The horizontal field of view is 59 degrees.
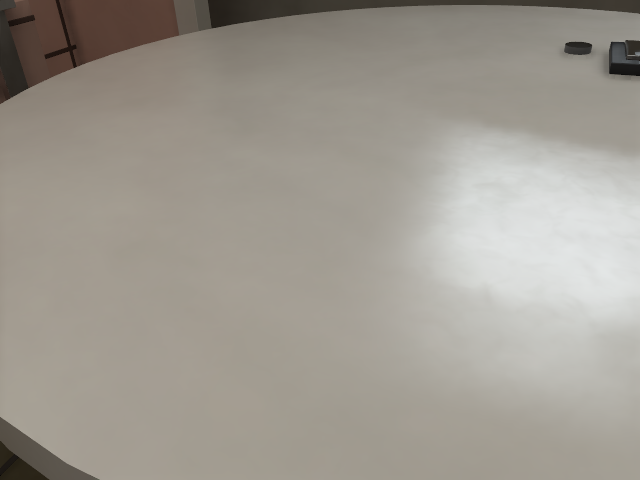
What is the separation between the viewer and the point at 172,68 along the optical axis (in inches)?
40.20

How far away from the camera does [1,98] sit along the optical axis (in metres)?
1.249

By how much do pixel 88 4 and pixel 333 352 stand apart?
2.038m

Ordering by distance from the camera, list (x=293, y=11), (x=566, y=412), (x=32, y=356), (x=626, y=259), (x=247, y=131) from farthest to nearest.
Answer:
(x=293, y=11), (x=247, y=131), (x=626, y=259), (x=32, y=356), (x=566, y=412)

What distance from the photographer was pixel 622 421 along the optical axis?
1.080ft

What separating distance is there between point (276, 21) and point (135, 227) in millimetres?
937

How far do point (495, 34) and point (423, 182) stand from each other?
68.3 centimetres

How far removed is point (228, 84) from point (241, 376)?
65.6 centimetres

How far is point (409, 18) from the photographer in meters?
1.298

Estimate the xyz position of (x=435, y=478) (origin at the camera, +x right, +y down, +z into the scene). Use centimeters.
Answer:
(6.1, 12.7, 30.3)

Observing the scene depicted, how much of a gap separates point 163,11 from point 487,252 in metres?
1.756

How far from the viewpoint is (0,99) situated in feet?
4.092

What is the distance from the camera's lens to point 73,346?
0.404 metres

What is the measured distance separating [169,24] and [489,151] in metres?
1.580

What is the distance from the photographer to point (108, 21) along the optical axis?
2018 millimetres

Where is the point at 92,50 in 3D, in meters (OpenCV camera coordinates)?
(-0.842, -0.701, 2.112)

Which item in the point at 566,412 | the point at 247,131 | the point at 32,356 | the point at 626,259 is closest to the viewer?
the point at 566,412

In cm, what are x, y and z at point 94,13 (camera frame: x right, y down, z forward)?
(-80.0, -80.3, 202.4)

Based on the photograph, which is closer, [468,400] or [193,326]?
[468,400]

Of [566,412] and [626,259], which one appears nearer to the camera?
[566,412]

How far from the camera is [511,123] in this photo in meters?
0.728

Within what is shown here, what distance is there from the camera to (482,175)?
606mm
